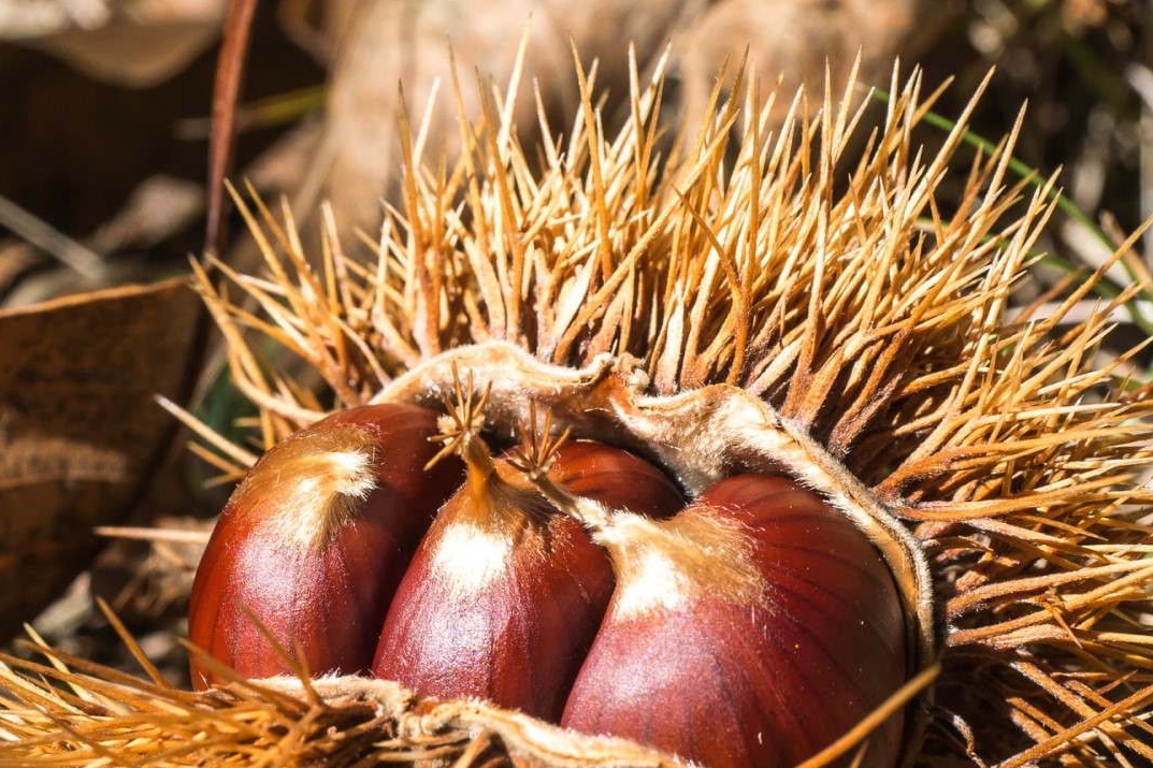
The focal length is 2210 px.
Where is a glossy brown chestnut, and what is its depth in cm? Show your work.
Location: (748, 641)
Opposite edges: (602, 538), (898, 749)
Size in pixels = sqrt((898 - 602)^2 + (749 - 538)^2) = 364 px
Physical size ≈ 2.6 cm
Depth = focal length * physical size / size in pixels = 2210 * 2.6 / 364 = 15.8 cm
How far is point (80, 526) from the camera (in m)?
0.20
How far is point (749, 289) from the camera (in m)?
0.17
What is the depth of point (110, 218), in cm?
26.6
